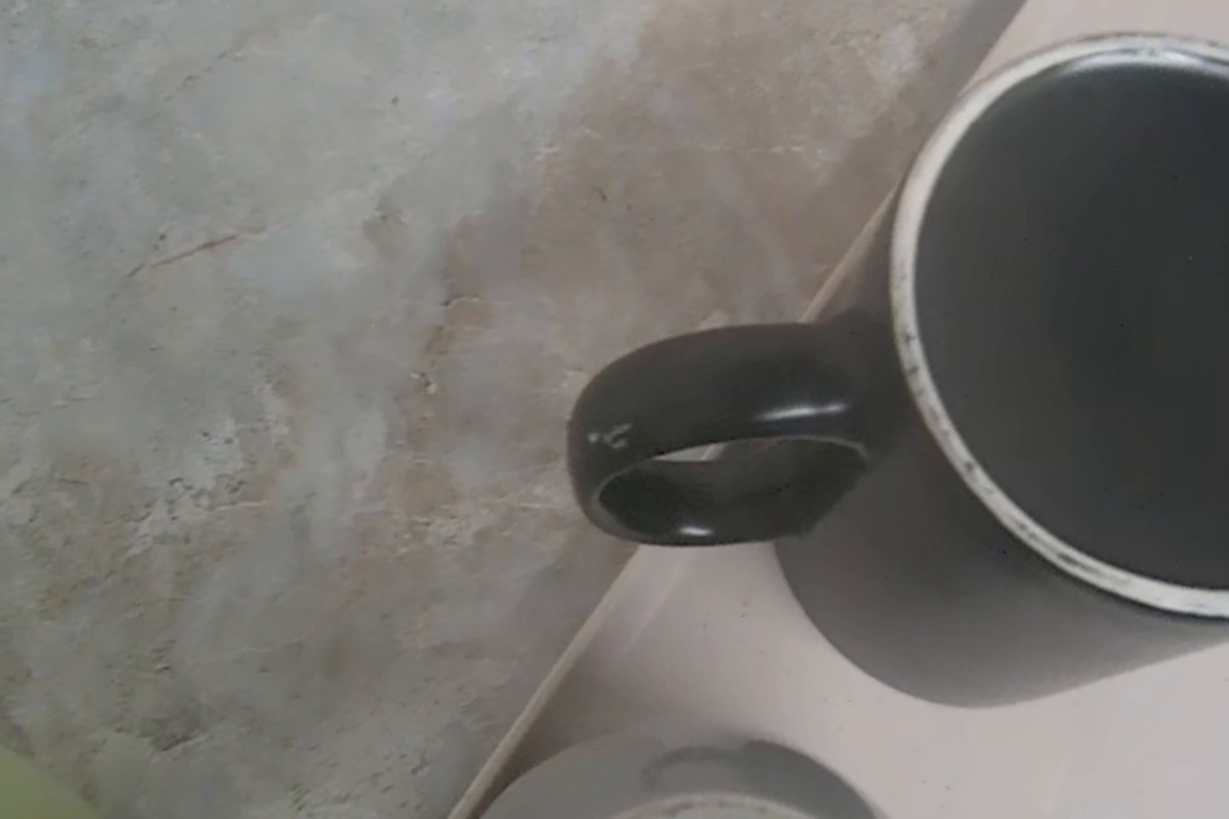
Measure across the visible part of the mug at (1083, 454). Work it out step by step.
Actual span ≈ 6.5 cm
Edges: (894, 207), (1223, 637)
Apparent span = √((1223 − 894)² + (637 − 207)²) = 541 px
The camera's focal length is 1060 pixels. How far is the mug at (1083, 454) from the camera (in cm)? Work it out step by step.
Depth = focal length × actual span / apparent span = 1060 × 6.5 / 541 = 12.7 cm
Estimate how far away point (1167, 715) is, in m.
0.221
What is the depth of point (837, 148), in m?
0.260
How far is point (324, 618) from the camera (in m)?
0.223
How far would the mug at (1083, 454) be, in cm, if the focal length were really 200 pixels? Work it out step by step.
Depth = focal length × actual span / apparent span = 200 × 6.5 / 541 = 2.4 cm
